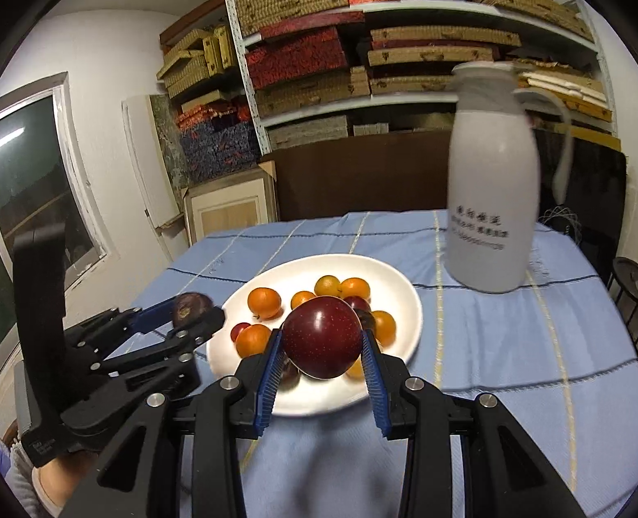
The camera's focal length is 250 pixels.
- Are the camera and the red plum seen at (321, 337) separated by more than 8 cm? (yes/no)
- Yes
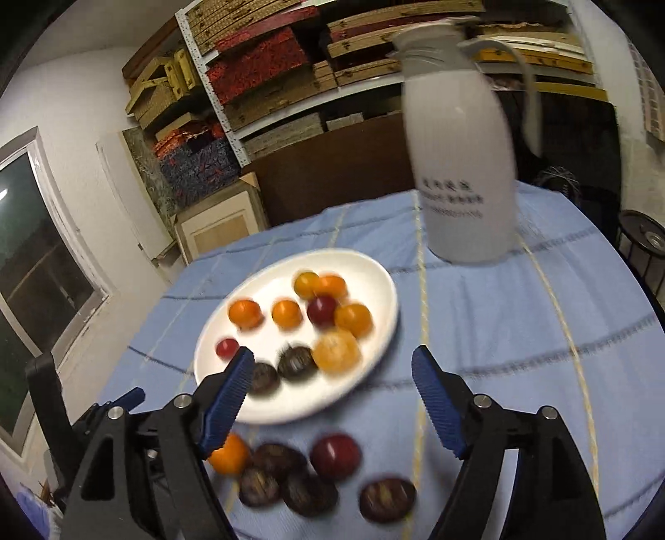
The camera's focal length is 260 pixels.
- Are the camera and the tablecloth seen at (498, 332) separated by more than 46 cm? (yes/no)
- No
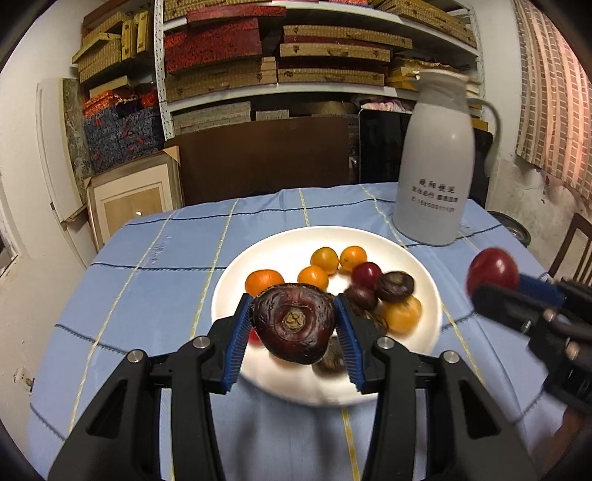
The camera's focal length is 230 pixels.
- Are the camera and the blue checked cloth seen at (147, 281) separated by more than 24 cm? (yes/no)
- Yes
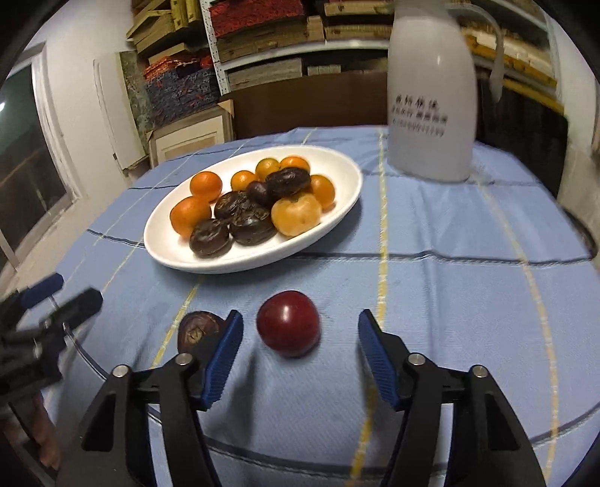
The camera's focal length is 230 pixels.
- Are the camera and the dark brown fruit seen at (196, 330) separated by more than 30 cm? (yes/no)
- No
